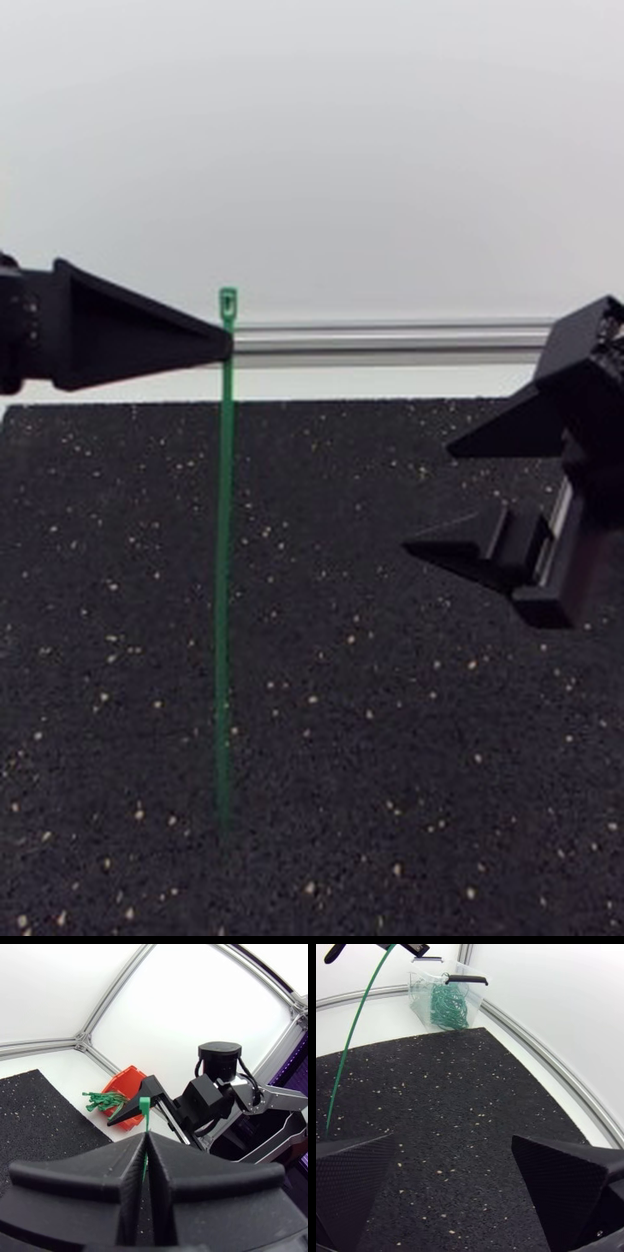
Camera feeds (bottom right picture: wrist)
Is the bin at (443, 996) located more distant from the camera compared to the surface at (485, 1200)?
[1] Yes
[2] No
1
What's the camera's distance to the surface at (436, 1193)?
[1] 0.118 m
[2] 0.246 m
2
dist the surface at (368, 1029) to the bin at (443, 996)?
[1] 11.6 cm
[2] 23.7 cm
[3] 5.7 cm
2
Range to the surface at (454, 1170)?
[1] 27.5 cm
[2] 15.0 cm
1
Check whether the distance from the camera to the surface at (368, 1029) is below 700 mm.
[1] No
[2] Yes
2
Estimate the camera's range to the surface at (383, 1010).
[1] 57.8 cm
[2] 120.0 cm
1
